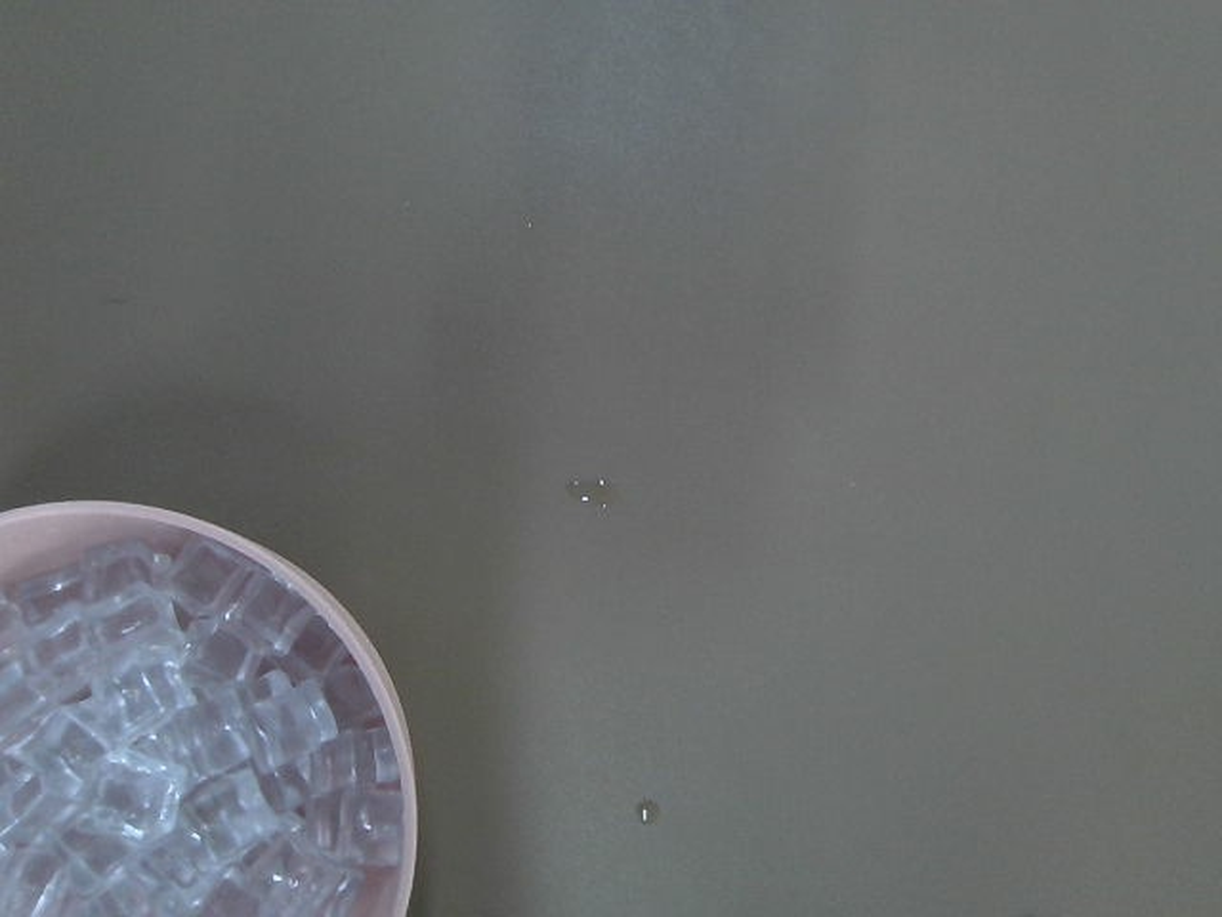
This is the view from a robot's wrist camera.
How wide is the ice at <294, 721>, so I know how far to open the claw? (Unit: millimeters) 26 mm.
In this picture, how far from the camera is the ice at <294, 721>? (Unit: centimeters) 31.0 cm.
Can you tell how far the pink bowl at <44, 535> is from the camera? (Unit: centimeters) 29.5 cm.
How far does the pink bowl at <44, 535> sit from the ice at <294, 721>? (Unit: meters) 0.104 m.
